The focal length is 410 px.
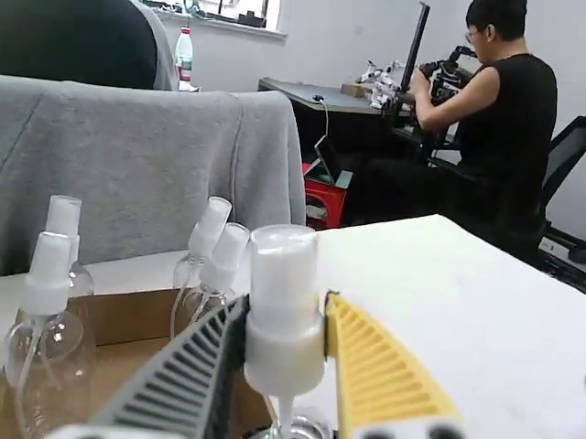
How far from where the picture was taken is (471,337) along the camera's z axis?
50.8cm

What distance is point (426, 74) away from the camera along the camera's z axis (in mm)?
2329

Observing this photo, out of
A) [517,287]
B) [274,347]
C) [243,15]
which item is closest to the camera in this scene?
[274,347]

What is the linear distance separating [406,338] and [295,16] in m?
2.929

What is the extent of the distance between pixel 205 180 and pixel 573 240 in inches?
118.54

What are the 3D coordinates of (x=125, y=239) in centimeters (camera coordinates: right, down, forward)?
(-21.4, 2.4, 52.5)

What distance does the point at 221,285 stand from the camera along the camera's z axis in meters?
0.300

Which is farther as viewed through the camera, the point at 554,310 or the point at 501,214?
the point at 501,214

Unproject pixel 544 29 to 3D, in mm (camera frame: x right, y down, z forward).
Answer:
(1674, -1279, 2768)

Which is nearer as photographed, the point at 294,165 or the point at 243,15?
the point at 294,165

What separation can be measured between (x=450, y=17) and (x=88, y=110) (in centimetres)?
348.9

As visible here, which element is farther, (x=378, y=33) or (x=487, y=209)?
(x=378, y=33)

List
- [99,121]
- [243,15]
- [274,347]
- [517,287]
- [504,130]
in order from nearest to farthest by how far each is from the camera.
1. [274,347]
2. [99,121]
3. [517,287]
4. [504,130]
5. [243,15]

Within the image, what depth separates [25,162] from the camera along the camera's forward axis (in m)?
0.423

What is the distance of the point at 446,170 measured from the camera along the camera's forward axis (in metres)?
1.933

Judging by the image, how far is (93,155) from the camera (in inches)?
17.71

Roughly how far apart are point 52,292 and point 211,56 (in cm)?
281.9

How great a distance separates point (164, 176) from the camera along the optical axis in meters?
0.510

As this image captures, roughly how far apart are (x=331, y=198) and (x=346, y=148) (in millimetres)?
809

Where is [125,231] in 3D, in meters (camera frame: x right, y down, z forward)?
(-0.212, 0.015, 0.519)

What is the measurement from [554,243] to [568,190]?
1.237 ft

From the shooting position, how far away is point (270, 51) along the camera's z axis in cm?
296.2

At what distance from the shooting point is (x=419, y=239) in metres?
0.722
